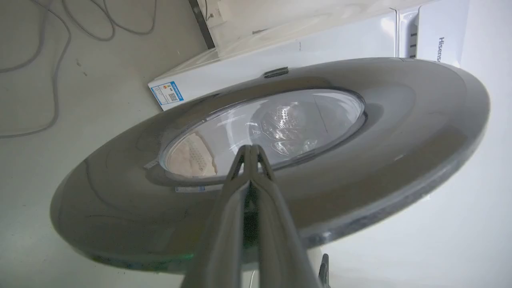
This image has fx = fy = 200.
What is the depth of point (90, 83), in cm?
51.8
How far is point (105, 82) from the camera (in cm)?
55.4
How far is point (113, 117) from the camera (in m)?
0.568
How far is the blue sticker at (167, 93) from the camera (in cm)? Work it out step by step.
Physical size: about 9.5 cm
Edge pixels: (155, 97), (179, 90)
Size in pixels = sqrt((179 - 155)^2 + (97 - 90)^2) = 25 px
Depth = focal length * physical size / size in pixels = 200 * 9.5 / 25 = 76.0 cm
